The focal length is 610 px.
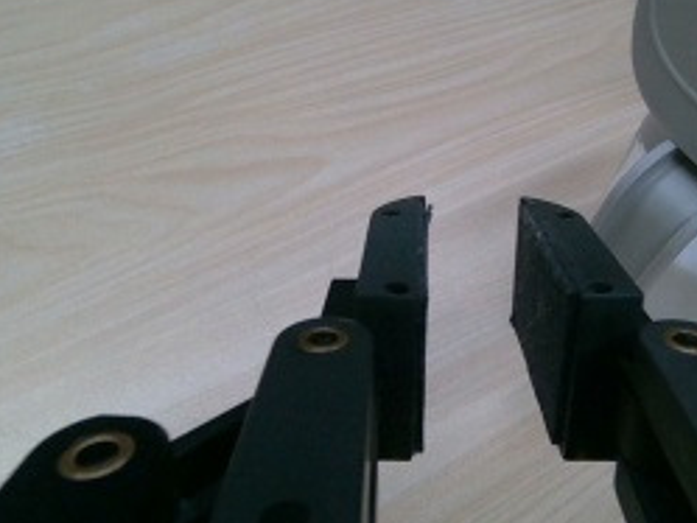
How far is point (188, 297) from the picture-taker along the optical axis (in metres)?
0.217

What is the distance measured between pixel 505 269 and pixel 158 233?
0.426 ft

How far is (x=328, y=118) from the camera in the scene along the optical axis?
27.4 cm

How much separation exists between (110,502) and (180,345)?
0.500 feet

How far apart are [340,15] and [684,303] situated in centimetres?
23.3

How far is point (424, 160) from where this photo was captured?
10.31 inches

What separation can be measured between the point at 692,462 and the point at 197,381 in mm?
165

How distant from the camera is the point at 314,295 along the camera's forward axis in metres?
0.219

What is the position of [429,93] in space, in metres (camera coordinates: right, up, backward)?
(0.040, 0.081, -0.289)

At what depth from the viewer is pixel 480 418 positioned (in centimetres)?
19.4

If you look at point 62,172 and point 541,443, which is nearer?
point 541,443

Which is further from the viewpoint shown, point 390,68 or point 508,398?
point 390,68

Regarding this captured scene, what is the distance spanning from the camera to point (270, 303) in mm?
217

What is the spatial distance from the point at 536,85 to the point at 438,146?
0.244ft

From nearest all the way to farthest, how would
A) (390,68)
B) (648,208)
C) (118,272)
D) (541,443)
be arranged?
(648,208) → (541,443) → (118,272) → (390,68)

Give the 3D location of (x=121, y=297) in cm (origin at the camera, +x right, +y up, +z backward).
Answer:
(-7.5, -1.2, -21.6)

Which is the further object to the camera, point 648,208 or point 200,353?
point 200,353

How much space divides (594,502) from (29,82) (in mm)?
277

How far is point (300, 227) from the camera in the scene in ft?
0.778

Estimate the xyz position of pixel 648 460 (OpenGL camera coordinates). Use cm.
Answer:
(3.7, -2.5, -7.2)

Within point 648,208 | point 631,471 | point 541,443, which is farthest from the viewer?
point 541,443

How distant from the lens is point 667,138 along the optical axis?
5.91 inches

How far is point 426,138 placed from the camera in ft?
0.888
